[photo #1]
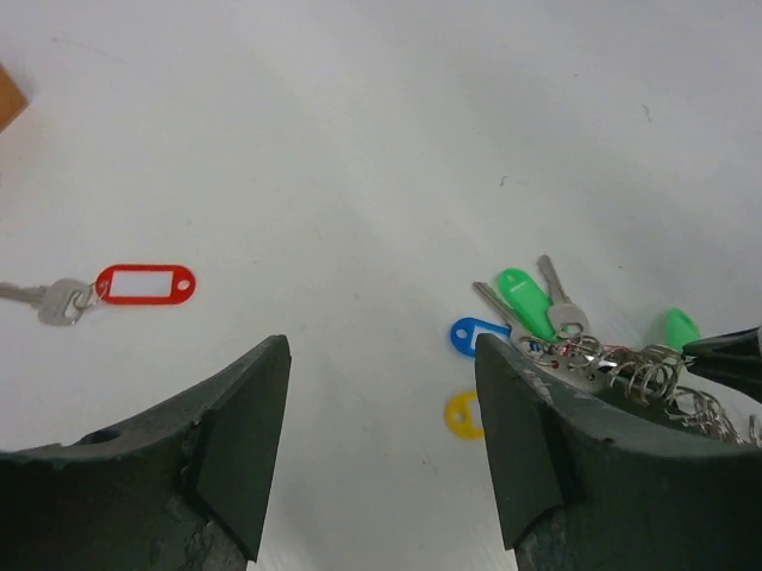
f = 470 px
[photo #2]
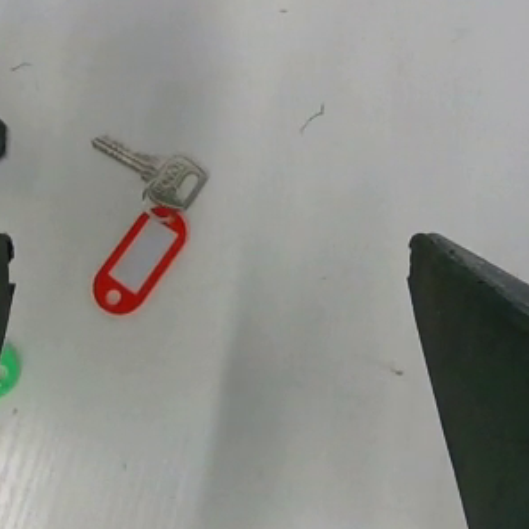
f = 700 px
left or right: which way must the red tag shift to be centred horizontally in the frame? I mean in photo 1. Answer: right
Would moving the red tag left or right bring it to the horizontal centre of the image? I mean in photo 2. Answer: right
